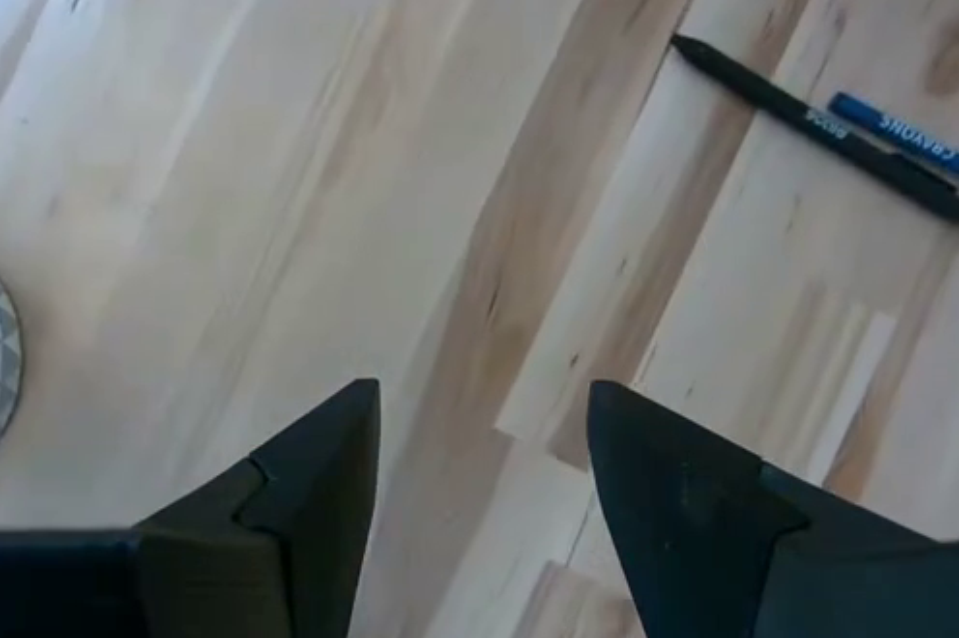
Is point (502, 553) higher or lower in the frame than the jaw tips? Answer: lower
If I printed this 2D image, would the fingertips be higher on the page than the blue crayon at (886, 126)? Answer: no
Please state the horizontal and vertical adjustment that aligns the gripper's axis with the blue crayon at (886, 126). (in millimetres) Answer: right: 173, then up: 37
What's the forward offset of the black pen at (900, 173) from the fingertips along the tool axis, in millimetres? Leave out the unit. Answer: 160
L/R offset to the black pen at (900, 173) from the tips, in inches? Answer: right: 7.0
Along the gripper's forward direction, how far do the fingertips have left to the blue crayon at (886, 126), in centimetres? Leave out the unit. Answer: 16.7
